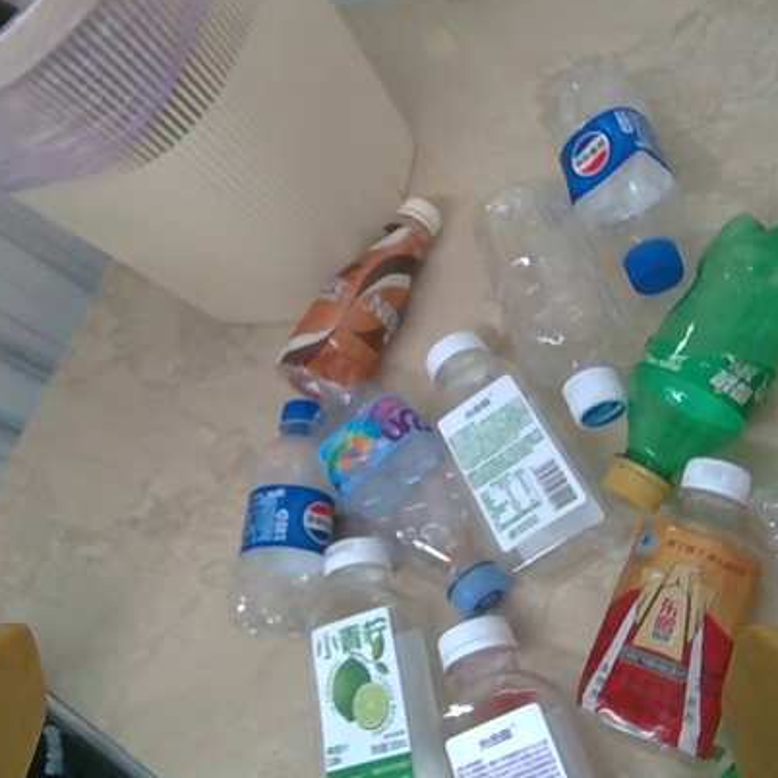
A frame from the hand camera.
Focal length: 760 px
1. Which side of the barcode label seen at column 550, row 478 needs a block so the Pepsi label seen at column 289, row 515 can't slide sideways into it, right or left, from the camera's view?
left
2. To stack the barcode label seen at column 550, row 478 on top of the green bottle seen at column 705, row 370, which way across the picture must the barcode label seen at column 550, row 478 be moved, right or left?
right
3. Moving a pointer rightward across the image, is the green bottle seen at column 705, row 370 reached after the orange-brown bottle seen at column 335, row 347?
yes
